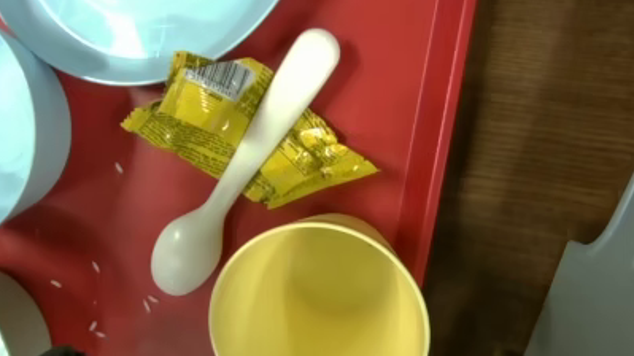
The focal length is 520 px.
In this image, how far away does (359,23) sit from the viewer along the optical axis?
0.813 ft

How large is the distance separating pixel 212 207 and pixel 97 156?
7.4cm

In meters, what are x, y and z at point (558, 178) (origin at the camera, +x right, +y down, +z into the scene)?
(0.111, 0.000, 0.244)

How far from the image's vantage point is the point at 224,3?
0.254 metres

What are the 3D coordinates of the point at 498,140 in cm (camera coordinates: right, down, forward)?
(8.4, -1.7, 24.6)

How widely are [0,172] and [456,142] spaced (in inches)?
9.83

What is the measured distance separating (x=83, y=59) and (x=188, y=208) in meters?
0.096

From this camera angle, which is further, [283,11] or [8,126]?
[8,126]

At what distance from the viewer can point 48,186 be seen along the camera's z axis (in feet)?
0.864

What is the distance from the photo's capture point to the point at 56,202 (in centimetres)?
27.9

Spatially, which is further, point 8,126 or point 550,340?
point 8,126

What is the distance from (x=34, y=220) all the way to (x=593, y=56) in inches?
11.75

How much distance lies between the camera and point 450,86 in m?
0.231

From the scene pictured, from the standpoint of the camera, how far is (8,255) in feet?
0.944

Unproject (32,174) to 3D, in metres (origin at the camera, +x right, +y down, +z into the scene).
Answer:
(-0.135, -0.002, 0.235)

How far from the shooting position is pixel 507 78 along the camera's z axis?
0.243 metres

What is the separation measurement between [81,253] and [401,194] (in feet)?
0.583

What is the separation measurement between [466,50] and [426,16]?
0.090 ft

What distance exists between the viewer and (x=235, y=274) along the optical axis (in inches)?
7.46

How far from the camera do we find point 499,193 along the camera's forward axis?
24.8cm
